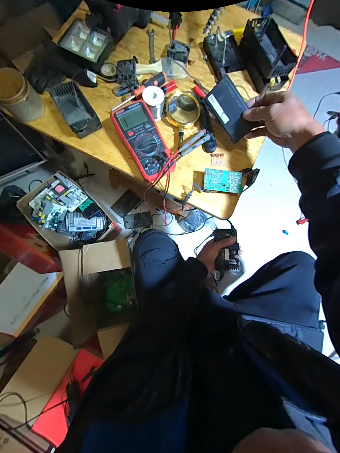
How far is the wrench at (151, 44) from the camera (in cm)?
47.3
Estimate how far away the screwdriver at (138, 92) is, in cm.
42.7
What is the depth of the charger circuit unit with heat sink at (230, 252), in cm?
49.9
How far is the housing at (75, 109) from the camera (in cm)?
40.6
